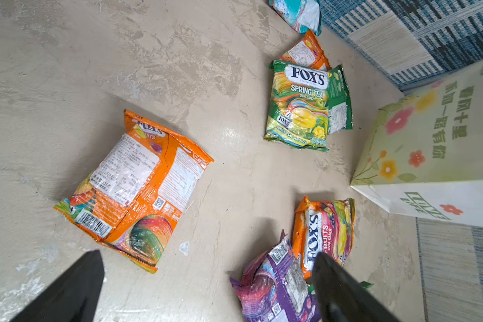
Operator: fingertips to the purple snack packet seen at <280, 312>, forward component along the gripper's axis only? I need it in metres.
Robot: 0.119m from the fingertips.
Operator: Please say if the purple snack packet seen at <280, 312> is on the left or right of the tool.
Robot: Right, as far as I can tell.
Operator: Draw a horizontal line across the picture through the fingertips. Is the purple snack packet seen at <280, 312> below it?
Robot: Yes.
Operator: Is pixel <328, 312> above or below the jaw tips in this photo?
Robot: In the photo, pixel <328, 312> is below the jaw tips.
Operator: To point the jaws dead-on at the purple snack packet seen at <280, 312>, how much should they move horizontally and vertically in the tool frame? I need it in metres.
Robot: The sideways and vertical offset from the gripper's axis to the purple snack packet seen at <280, 312> is 0.100m to the right and 0.265m down.
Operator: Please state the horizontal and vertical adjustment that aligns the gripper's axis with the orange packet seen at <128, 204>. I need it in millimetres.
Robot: The in-plane displacement from the gripper axis to the orange packet seen at <128, 204> amounts to 86mm to the left and 87mm down.
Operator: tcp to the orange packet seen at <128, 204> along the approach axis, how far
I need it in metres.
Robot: Roughly 0.126m.
